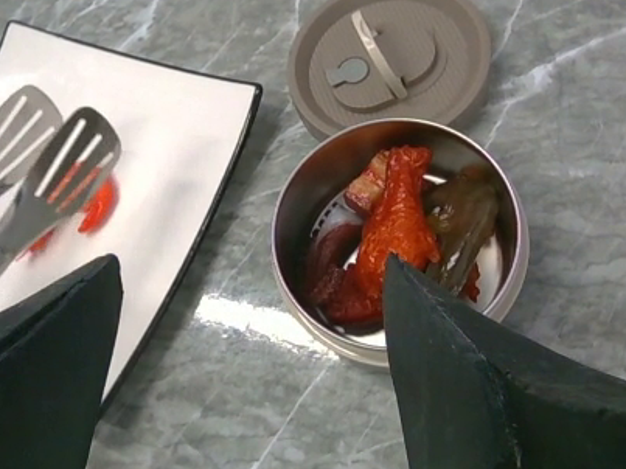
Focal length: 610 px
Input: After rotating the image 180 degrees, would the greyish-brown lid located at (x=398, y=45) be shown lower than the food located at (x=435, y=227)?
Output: Yes
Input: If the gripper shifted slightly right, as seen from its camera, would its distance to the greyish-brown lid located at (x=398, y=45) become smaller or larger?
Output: Smaller
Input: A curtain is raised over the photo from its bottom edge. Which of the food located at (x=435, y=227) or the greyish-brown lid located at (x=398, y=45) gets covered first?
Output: The food
